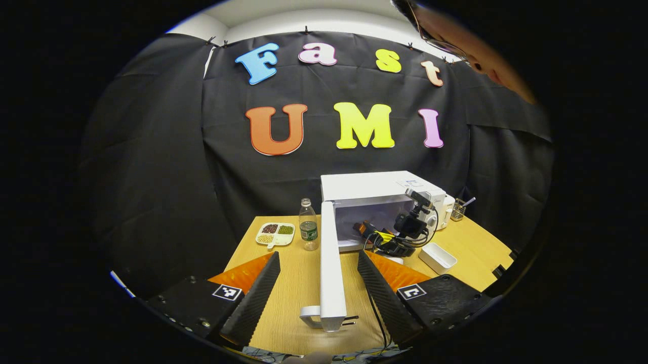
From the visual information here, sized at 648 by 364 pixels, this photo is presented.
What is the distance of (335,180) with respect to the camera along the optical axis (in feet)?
1.824

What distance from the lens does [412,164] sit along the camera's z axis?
83.0 centimetres

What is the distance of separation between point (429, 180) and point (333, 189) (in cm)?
76.2

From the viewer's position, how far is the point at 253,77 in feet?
1.982

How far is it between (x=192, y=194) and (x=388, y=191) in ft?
2.608

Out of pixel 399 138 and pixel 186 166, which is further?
pixel 399 138

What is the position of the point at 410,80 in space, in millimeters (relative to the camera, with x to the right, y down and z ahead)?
(548, -745, 692)

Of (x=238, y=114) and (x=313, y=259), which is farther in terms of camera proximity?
(x=238, y=114)

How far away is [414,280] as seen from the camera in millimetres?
77

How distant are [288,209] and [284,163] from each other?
0.870ft

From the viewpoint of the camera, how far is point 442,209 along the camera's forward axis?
49.5 cm

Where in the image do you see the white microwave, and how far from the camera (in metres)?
(377, 187), 0.471 metres

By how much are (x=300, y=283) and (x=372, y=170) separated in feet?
2.275

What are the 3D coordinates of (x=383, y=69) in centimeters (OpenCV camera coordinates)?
(36.4, -77.8, 67.0)

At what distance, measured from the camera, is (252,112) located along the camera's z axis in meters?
0.664

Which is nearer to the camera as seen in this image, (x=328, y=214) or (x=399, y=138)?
(x=328, y=214)

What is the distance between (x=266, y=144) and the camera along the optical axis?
71.6cm

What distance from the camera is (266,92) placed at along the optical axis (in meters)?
0.650
